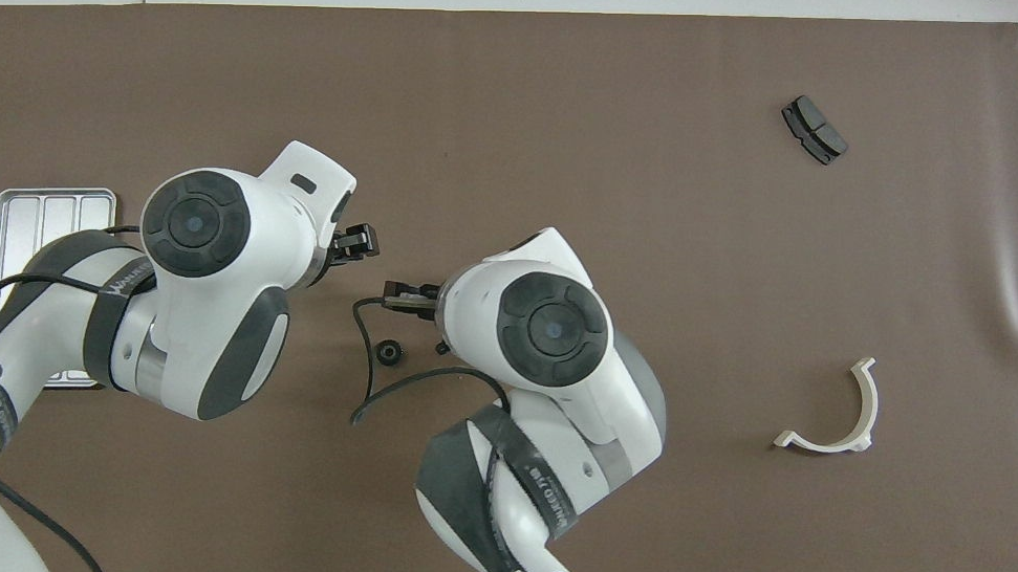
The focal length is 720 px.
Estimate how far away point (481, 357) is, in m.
0.47
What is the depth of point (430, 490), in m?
0.48
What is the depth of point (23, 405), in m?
0.48
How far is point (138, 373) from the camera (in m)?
0.50
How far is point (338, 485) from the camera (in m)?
0.85
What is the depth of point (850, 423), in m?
0.86
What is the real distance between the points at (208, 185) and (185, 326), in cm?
9.5
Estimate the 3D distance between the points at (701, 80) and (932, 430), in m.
0.51
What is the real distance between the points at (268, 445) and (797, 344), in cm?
65.2
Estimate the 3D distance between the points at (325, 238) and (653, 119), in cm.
50.9
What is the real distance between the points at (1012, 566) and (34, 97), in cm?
132.1
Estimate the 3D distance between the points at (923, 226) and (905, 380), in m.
0.19
